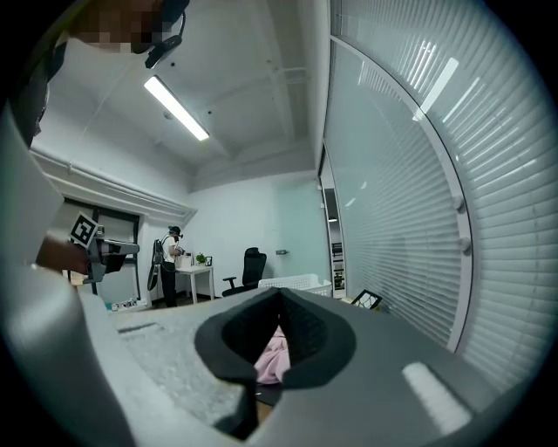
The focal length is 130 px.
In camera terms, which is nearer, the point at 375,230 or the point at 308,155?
the point at 375,230

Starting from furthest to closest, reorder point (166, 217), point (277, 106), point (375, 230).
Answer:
1. point (166, 217)
2. point (277, 106)
3. point (375, 230)

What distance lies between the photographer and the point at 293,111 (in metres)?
2.14

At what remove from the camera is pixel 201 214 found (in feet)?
9.34

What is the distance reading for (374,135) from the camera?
0.51 m

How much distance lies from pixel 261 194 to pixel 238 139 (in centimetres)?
150.1

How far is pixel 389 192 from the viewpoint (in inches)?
19.72

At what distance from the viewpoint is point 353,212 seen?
95.8 centimetres

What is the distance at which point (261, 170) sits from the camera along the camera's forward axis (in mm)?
2742

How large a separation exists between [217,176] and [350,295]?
11.331 feet

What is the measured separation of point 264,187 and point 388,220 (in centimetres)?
231.1

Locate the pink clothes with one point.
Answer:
[273, 358]

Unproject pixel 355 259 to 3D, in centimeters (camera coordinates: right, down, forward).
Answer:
(62.1, 29.9, 97.2)

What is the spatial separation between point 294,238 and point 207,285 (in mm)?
2172

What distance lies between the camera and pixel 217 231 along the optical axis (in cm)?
267.7

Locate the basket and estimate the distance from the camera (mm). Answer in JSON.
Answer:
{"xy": [296, 281], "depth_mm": 807}

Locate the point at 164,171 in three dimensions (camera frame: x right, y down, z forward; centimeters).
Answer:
(-266.7, -119.8, 236.9)

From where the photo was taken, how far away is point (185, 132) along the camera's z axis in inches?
83.15

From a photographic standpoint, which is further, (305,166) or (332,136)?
(305,166)
